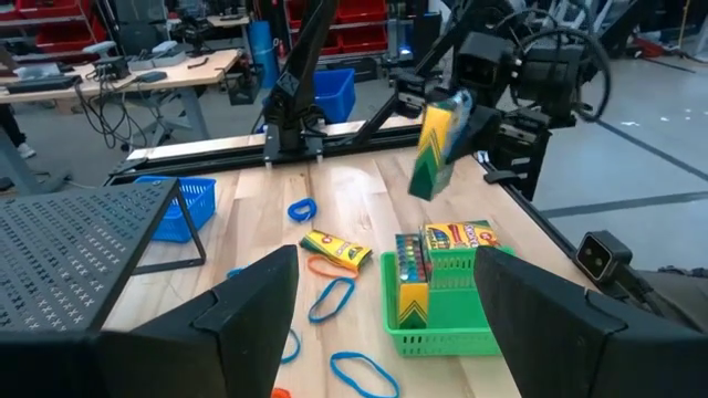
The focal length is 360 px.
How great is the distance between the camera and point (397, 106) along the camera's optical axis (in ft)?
1.546

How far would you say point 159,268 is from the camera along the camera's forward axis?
0.513m

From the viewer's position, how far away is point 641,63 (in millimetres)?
3940

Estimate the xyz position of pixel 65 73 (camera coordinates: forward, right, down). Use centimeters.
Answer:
(193.0, -158.6, -70.1)

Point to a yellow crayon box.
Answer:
[435,146]

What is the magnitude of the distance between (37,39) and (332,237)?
4.452m

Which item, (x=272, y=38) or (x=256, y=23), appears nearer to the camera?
(x=256, y=23)

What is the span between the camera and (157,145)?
8.980 ft

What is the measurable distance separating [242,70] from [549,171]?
6.725ft

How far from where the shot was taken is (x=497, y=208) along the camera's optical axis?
0.578m

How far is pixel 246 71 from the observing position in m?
2.317

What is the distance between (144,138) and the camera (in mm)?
2790

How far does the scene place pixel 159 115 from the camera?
2936 millimetres

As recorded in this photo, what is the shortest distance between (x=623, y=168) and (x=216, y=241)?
8.246ft

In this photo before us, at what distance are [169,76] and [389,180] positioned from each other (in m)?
1.577

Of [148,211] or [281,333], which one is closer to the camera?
[281,333]

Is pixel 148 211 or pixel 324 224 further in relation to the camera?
pixel 324 224

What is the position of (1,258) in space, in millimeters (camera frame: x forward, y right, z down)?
(327, -327, 52)
